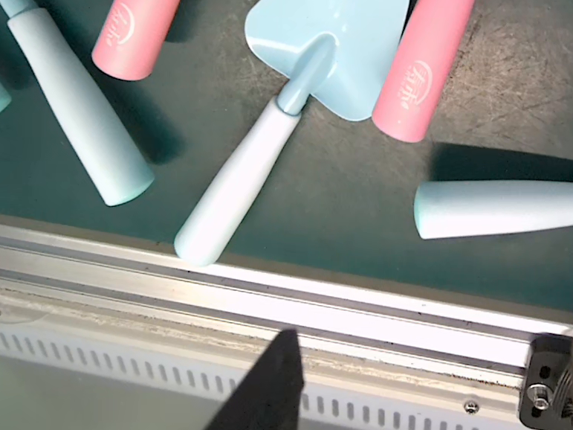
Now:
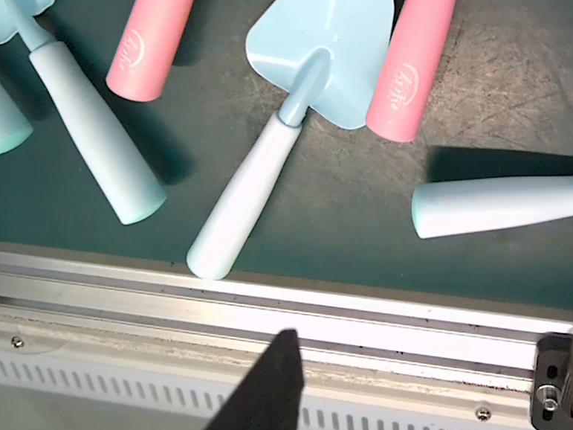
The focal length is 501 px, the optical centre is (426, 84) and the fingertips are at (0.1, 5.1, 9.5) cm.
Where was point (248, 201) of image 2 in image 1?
[242, 187]
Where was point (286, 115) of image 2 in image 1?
[285, 102]
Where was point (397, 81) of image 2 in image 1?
[409, 79]
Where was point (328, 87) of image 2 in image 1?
[332, 75]
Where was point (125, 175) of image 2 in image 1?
[110, 153]
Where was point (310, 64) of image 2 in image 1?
[313, 50]
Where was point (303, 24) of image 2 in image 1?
[308, 8]
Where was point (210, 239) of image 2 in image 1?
[200, 224]
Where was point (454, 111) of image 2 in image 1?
[464, 108]
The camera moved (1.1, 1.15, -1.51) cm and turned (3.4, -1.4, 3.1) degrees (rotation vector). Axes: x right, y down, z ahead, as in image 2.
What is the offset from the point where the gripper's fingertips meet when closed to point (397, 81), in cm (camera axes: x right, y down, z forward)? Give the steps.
In image 1: (409, 79)
Lens distortion: small
Without the rotation = (409, 79) rotated by (-3.4, 1.4, -3.1) degrees = (422, 109)
Shift in y = 109 - 81 = 28 px
Pixels from centre = 109 - 84 = 25 px
Depth = (focal length * move down - pixels from centre * move ahead) / shift = (501 * 1.15 - 25 * (-1.51)) / 28 = (576.15 - (-37.75)) / 28 = 613.9 / 28 = 21.9 cm
Right of the camera = (x - centre x) * depth / focal length = (397 - 426) * 21.9 / 501 = -1.3 cm
Down from the camera = (y - centre y) * depth / focal length = (81 - 84) * 21.9 / 501 = -0.1 cm
From the fingertips = (right, down, depth) - fingertips = (-1.3, -0.1, 21.9) - (0.1, 5.1, 9.5) = (-1.4, -5.2, 12.4) cm
Would the fingertips close on that exact spot? no
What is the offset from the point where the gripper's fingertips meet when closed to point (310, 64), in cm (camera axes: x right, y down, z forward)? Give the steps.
In image 1: (313, 50)
Lens distortion: small
Without the rotation = (313, 50) rotated by (-3.4, 1.4, -3.1) degrees = (325, 86)
Shift in y = 86 - 64 = 22 px
Pixels from centre = 86 - 84 = 2 px
Depth = (focal length * move down - pixels from centre * move ahead) / shift = (501 * 1.15 - 2 * (-1.51)) / 22 = (576.15 - (-3.02)) / 22 = 579.17 / 22 = 26.3 cm
Right of the camera = (x - centre x) * depth / focal length = (310 - 426) * 26.3 / 501 = -6.1 cm
Down from the camera = (y - centre y) * depth / focal length = (64 - 84) * 26.3 / 501 = -1.0 cm
From the fingertips = (right, down, depth) - fingertips = (-6.1, -1.0, 26.3) - (0.1, 5.1, 9.5) = (-6.2, -6.1, 16.8) cm
Would the fingertips close on that exact spot? no
